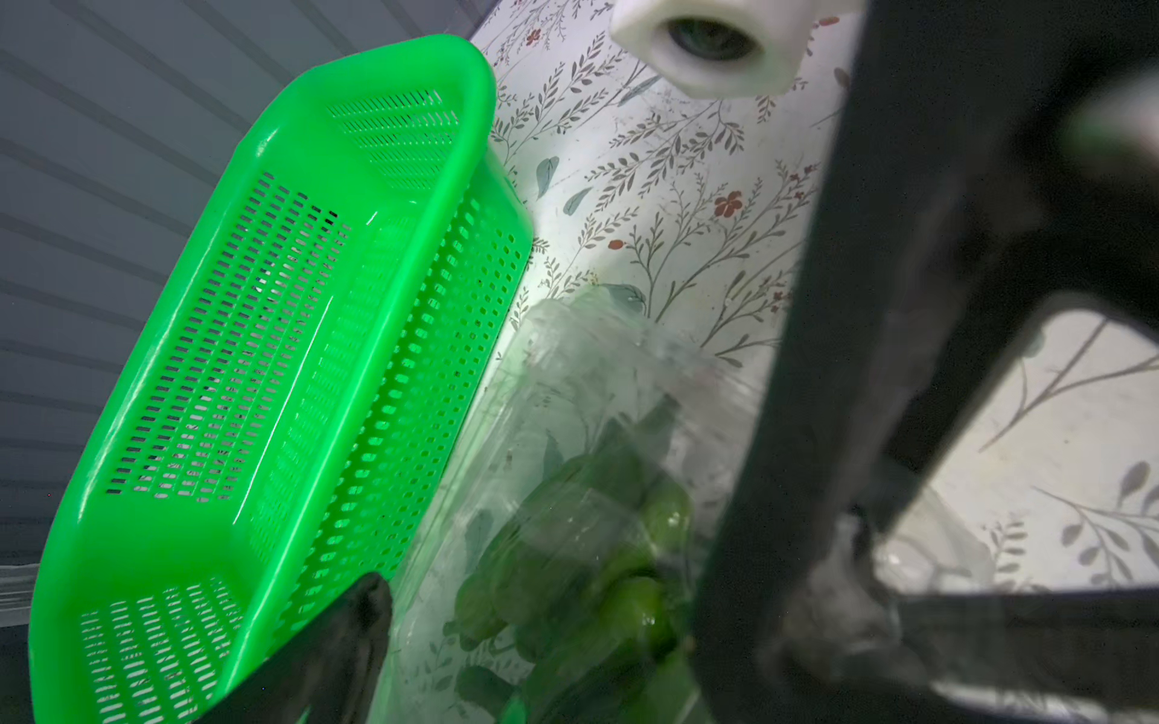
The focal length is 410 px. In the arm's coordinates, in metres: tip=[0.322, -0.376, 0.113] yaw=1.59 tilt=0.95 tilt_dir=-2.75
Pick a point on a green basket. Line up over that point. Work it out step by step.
Green basket: at (255, 481)
Where the gripper would land: (681, 567)
Offset right in the picture ≈ -0.352 m
Offset up in the picture ≈ 0.056 m
Picture right, in the arm's axes = (cos(yaw), sin(yaw)) = (cos(1.59), sin(1.59)) = (-0.019, 1.000)
Picture up, in the arm's axes = (-sin(yaw), cos(yaw)) = (-1.000, -0.019)
Move = offset right × picture right + offset up × picture up = -0.352 × (-0.019, 1.000) + 0.056 × (-1.000, -0.019) = (-0.049, -0.353) m
New position = tip + move = (0.322, -0.376) + (-0.049, -0.353) = (0.273, -0.729) m
Length of the move = √((-0.049)² + (-0.353)²) = 0.356 m
Lined up before the move (within 0.02 m)? 0.356 ≥ 0.02, so no
